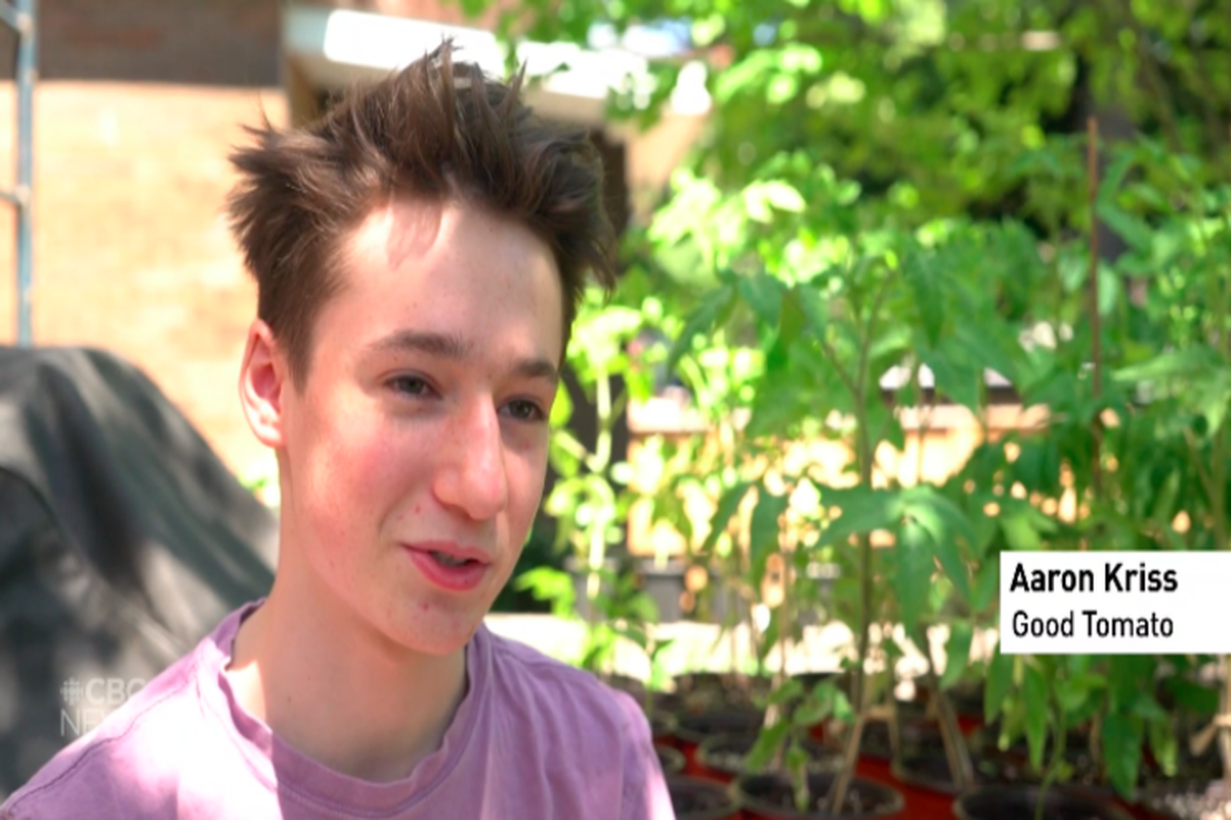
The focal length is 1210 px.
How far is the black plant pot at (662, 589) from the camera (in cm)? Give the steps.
Endpoints: (670, 557), (670, 621)
Real size ≈ 27.9 cm
Apparent size = 621 − 557 = 64 px
Distance from the camera = focal length × real size ÷ apparent size = 1210 × 27.9 ÷ 64 = 527.5 cm
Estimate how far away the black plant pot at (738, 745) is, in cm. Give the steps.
Endpoints: (695, 754), (841, 754)
Real size ≈ 29.3 cm
Apparent size = 841 − 695 = 146 px
Distance from the camera = focal length × real size ÷ apparent size = 1210 × 29.3 ÷ 146 = 242.8 cm
